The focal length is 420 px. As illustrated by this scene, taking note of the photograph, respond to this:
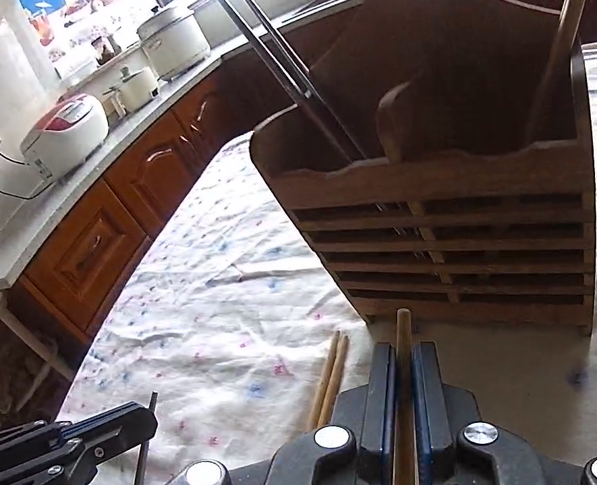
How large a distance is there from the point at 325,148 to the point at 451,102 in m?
0.067

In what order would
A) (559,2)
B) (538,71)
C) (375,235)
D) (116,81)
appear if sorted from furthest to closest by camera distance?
(116,81)
(559,2)
(375,235)
(538,71)

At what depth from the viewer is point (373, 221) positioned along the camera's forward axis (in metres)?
0.184

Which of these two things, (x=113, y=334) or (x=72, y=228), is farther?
(x=72, y=228)

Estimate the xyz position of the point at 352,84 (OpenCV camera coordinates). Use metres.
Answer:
(0.025, -0.081, 0.202)

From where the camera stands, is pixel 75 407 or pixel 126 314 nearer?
pixel 75 407

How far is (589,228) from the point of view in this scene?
129mm

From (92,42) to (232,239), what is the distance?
1.763 m

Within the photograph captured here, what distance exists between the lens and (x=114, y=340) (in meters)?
0.406

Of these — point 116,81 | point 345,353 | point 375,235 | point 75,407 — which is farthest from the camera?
point 116,81

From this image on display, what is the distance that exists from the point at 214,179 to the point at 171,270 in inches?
7.04

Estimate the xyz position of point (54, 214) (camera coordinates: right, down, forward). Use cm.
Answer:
(-63.8, -7.0, 93.6)

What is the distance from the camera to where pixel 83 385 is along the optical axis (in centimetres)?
38.0

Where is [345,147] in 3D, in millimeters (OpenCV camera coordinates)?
(23, -49, 209)

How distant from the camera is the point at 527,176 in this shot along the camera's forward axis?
0.418ft

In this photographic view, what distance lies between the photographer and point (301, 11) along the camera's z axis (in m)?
1.469

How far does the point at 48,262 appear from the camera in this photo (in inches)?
35.78

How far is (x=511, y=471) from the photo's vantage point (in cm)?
5.6

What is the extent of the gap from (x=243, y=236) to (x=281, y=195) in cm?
21.7

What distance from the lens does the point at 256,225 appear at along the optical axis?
415mm

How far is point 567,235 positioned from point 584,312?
0.175 ft

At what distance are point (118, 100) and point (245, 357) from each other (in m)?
1.441

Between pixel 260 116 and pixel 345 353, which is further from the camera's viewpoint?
pixel 260 116
